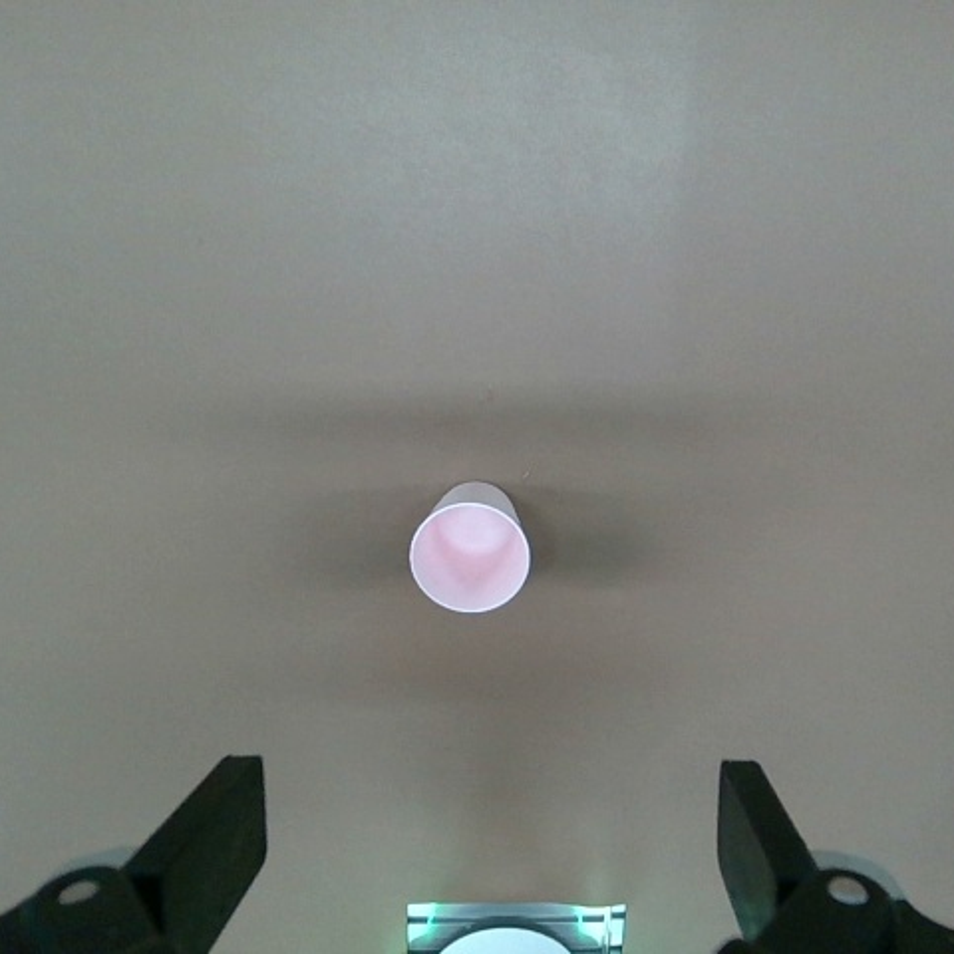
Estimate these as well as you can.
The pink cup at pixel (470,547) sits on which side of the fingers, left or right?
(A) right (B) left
(B) left
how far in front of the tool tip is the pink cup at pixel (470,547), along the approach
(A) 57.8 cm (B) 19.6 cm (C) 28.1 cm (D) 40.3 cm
(D) 40.3 cm
